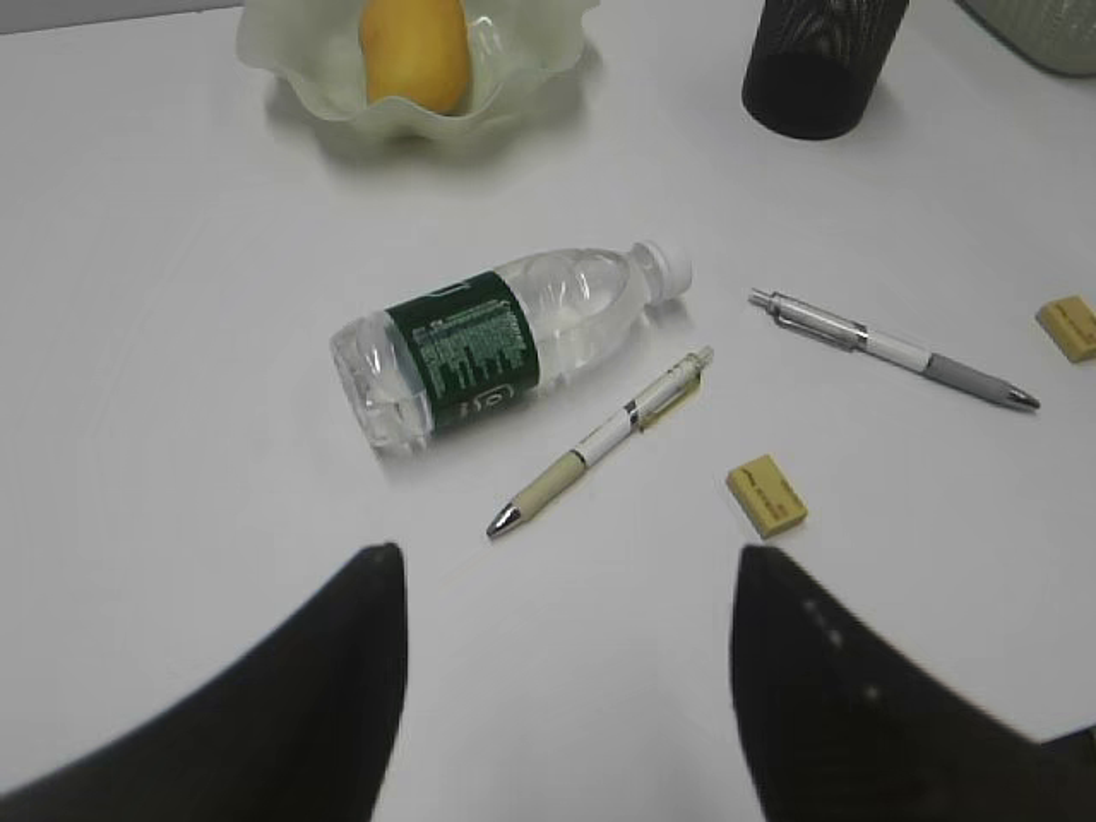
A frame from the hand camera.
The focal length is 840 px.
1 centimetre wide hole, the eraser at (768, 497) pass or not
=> No.
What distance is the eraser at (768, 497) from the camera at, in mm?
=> Approximately 372 millimetres.
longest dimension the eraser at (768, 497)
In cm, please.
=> About 3.4 centimetres.
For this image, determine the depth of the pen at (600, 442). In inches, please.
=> Its depth is about 15.3 inches.
